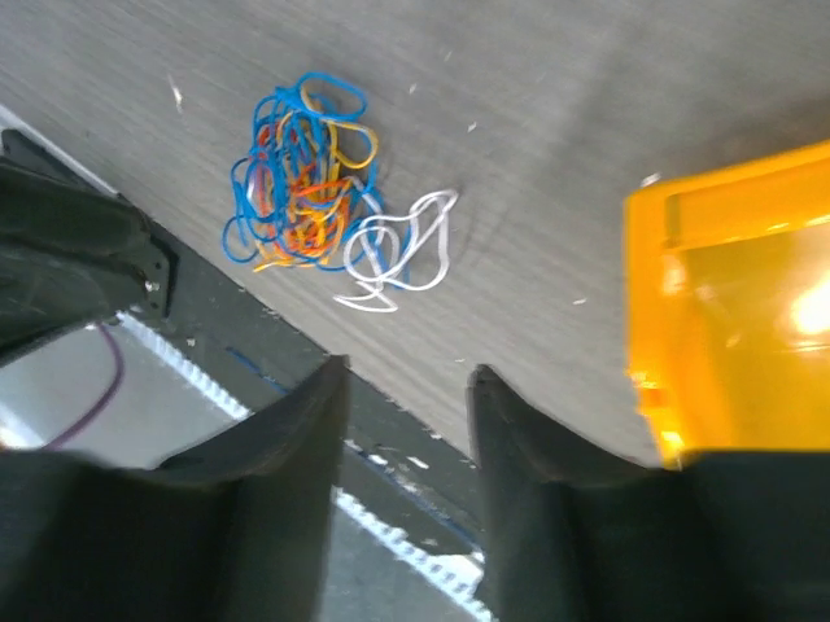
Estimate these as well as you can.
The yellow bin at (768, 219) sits 12 cm from the gripper's fingertips.
